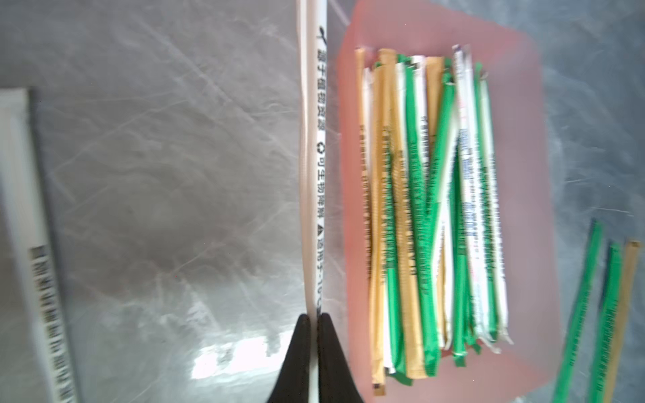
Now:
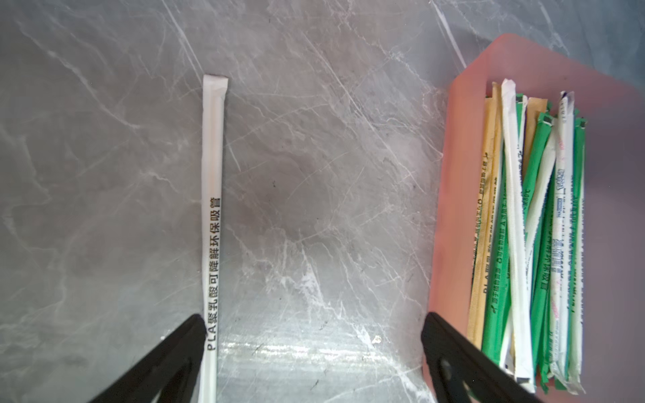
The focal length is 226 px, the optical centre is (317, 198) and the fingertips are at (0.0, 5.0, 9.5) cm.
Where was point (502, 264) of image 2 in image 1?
[425, 241]
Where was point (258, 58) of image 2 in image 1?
[75, 56]
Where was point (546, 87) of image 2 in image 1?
[439, 43]
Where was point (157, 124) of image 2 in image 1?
out of view
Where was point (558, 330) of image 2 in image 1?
[478, 293]
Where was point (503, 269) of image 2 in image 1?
[427, 247]
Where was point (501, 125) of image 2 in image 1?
[394, 94]
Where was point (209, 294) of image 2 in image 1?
[53, 365]
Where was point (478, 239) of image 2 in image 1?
[393, 219]
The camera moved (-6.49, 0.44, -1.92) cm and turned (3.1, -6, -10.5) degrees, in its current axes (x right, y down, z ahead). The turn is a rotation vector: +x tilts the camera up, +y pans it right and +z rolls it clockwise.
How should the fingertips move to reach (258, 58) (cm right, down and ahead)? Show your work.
Match in image 1: (75, 56)
Lens distortion: small
Corrected for the turn = (75, 56) rotated by (-3.1, 6, 10.5) degrees = (152, 50)
Shift in x = 152 − 258 = -106 px
Pixels from centre = 152 − 317 = -165 px
Depth = (focal length × move right − pixels from centre × move ahead) / shift = (226 × (-6.49) − (-165) × (-1.92)) / (-106) = (-1466.74 − 316.8) / (-106) = -1783.54 / (-106) = 16.8 cm
Right of the camera ≈ -4.4 cm
Down from the camera ≈ -9.7 cm
Offset = (right, down, depth) − fingertips = (-4.4, -9.7, 16.8) − (0.0, 5.0, 9.5) = (-4.4, -14.7, 7.3) cm
Would the fingertips close on that exact spot? no
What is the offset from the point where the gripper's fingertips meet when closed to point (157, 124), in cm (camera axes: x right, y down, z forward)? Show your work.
Match in image 1: out of view, so can't triangulate
Estimated depth ≈ 14.6 cm
Right of the camera ≈ -10.3 cm
Down from the camera ≈ -4.5 cm
Offset = (right, down, depth) − fingertips = (-10.3, -4.5, 14.6) − (0.0, 5.0, 9.5) = (-10.3, -9.5, 5.1) cm
Would the fingertips close on that exact spot? no
